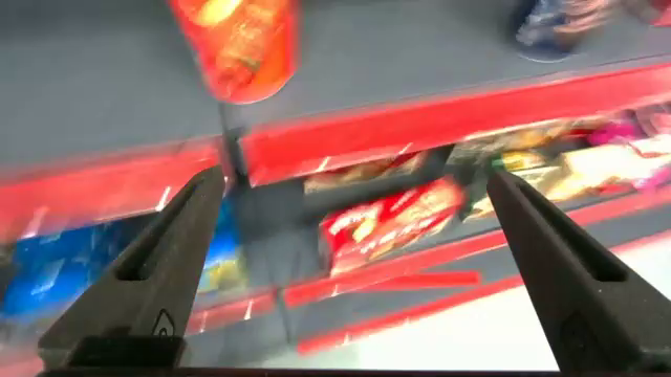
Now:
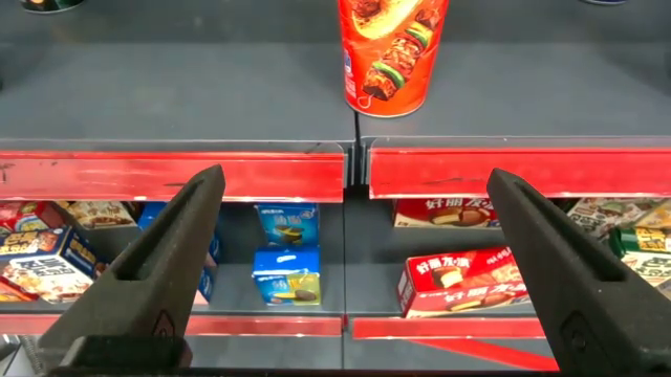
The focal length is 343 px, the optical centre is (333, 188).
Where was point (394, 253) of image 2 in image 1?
[312, 217]
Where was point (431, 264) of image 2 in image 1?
[341, 224]
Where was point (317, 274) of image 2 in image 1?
[234, 260]
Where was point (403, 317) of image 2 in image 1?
[328, 277]
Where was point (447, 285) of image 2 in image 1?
[359, 239]
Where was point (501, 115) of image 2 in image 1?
[361, 82]
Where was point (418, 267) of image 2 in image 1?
[330, 230]
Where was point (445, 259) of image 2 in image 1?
[353, 216]
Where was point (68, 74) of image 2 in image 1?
out of view
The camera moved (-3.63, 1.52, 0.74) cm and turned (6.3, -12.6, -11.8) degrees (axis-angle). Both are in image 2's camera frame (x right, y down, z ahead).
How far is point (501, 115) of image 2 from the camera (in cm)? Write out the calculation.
Same point in image 1: (361, 82)
Lens distortion: small
Without the rotation = (361, 82) rotated by (-6.3, 12.6, 11.8) degrees = (455, 134)
Disparity in x = 455 - 501 = -46 px
Pixels from centre = 455 - 333 = 122 px
Depth = (focal length * move right - pixels from centre * move ahead) / disparity = (343 * (-3.63) - 122 * 0.74) / (-46) = (-1245.09 - 90.28) / (-46) = -1335.37 / (-46) = 29.0 cm
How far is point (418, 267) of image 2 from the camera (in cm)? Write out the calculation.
Same point in image 1: (330, 230)
Lens distortion: small
Without the rotation = (330, 230) rotated by (-6.3, 12.6, 11.8) degrees = (394, 276)
Disparity in x = 394 - 418 = -24 px
Pixels from centre = 394 - 333 = 61 px
Depth = (focal length * move right - pixels from centre * move ahead) / disparity = (343 * (-3.63) - 61 * 0.74) / (-24) = (-1245.09 - 45.14) / (-24) = -1290.23 / (-24) = 53.8 cm
